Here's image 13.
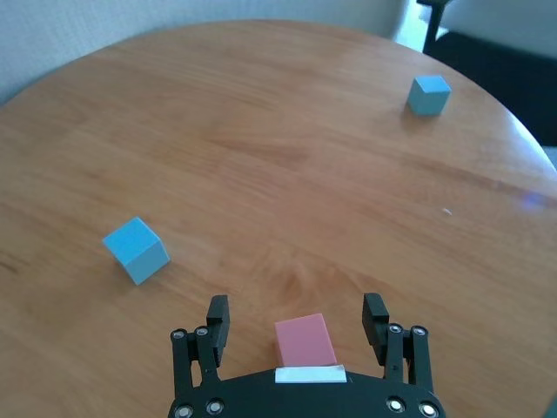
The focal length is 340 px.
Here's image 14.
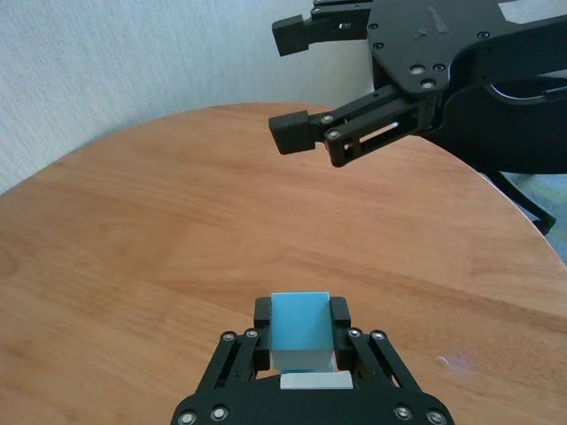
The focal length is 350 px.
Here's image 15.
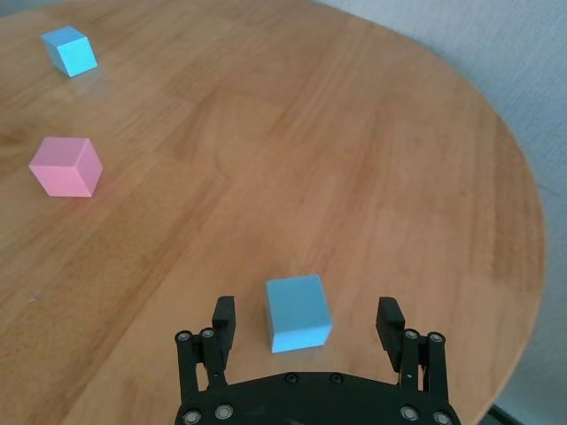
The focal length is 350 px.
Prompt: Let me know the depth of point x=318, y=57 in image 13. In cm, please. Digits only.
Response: 45.8

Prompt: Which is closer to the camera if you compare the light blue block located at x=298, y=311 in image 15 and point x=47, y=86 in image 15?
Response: light blue block located at x=298, y=311 in image 15

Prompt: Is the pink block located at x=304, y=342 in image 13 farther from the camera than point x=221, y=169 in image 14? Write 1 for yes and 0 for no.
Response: 0

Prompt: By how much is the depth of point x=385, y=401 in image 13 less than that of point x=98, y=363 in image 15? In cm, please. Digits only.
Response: 8.9

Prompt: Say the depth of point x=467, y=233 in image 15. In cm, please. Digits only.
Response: 25.6

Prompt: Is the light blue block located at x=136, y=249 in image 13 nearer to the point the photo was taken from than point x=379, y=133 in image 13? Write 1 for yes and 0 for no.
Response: 1

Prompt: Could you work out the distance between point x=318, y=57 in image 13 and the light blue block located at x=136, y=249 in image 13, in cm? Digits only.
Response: 35.9

